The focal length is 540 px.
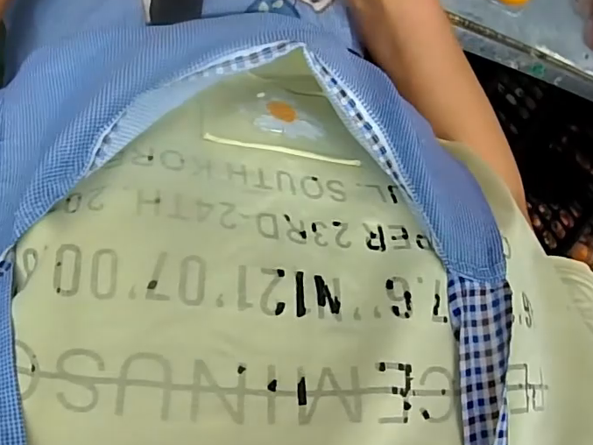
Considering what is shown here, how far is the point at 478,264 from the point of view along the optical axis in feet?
0.64

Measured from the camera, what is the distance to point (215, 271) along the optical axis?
6.37 inches

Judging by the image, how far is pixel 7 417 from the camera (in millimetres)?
134

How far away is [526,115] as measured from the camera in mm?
1179

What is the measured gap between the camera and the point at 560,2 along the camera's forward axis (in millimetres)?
490

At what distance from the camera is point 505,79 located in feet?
4.05

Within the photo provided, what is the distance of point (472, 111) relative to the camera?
0.34 metres
